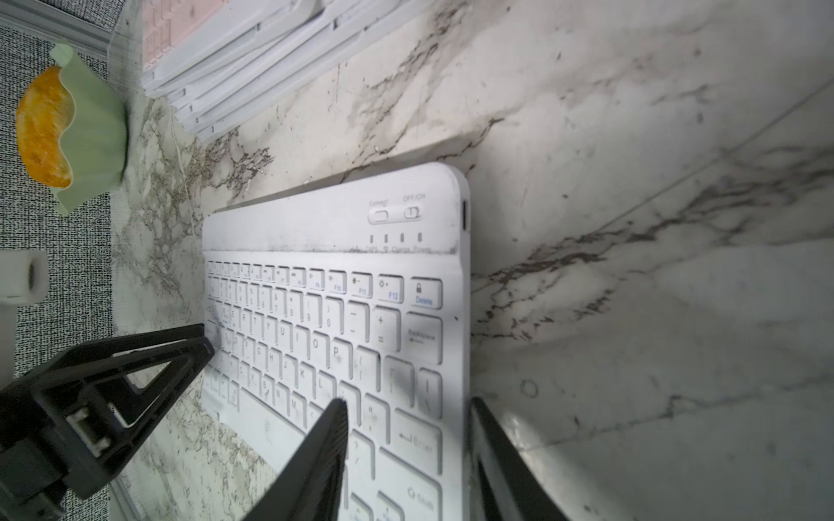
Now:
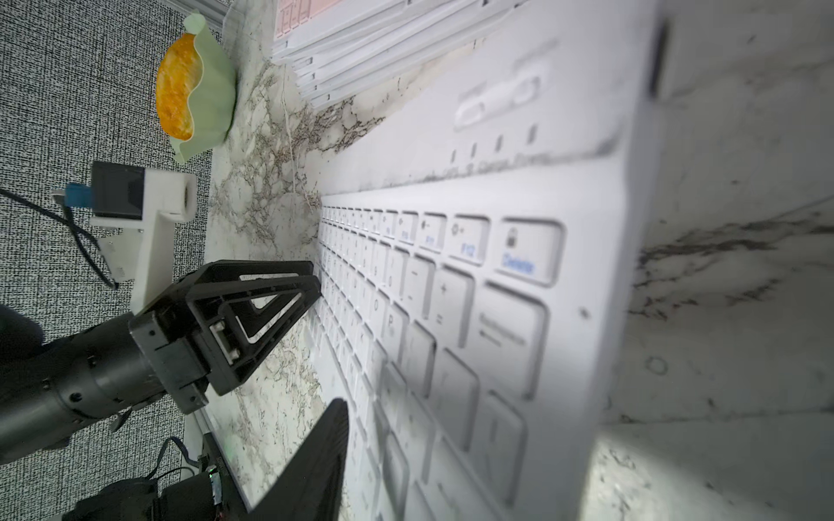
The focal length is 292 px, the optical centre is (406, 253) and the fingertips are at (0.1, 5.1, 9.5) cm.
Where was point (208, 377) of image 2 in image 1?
[65, 479]
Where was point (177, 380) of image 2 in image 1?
[17, 495]
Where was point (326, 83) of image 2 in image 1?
[207, 115]
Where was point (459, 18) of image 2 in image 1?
[316, 43]
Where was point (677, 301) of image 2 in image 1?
[536, 320]
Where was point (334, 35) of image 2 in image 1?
[198, 64]
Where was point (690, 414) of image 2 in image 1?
[562, 436]
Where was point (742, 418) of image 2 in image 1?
[602, 433]
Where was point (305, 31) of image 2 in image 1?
[170, 60]
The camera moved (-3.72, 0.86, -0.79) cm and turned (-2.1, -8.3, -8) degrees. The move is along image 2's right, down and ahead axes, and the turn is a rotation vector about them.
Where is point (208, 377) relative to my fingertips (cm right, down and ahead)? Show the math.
Same point in image 1: (65, 479)
Lens distortion: small
Corrected for the turn = (65, 479) rotated by (2.1, 8.3, 8) degrees = (135, 394)
Disparity in x = 135 − 208 = -73 px
Pixels from centre = 135 − 406 = -271 px
Depth = (focal length × move right − pixels from centre × move ahead) ÷ disparity = (292 × (-3.72) − (-271) × (-0.79)) ÷ (-73) = (-1086.24 − 214.09) ÷ (-73) = -1300.33 ÷ (-73) = 17.8 cm
Right of the camera ≈ -12.1 cm
Down from the camera ≈ 7.1 cm
Offset = (right, down, depth) − fingertips = (-12.1, 7.1, 17.8) − (0.1, 5.1, 9.5) = (-12.2, 2.0, 8.3) cm
Would the fingertips close on that exact spot? no
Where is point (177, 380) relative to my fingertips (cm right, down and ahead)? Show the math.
Same point in image 1: (17, 495)
Lens distortion: small
Corrected for the turn = (17, 495) rotated by (2.1, 8.3, 8) degrees = (101, 398)
Disparity in x = 101 − 177 = -76 px
Pixels from centre = 101 − 406 = -305 px
Depth = (focal length × move right − pixels from centre × move ahead) ÷ disparity = (292 × (-3.72) − (-305) × (-0.79)) ÷ (-76) = (-1086.24 − 240.95) ÷ (-76) = -1327.19 ÷ (-76) = 17.5 cm
Right of the camera ≈ -13.7 cm
Down from the camera ≈ 7.2 cm
Offset = (right, down, depth) − fingertips = (-13.7, 7.2, 17.5) − (0.1, 5.1, 9.5) = (-13.8, 2.1, 8.0) cm
Would the fingertips close on that exact spot? no
